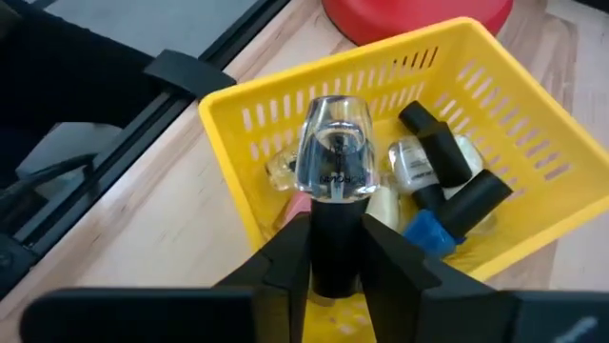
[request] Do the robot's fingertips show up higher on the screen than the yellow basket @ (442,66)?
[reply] no
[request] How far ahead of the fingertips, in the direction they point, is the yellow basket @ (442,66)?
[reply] 9.7 cm
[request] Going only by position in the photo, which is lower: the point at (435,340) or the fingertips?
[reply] the point at (435,340)
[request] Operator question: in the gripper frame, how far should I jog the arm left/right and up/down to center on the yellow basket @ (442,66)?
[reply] 7.2 cm to the right; 5.1 cm up
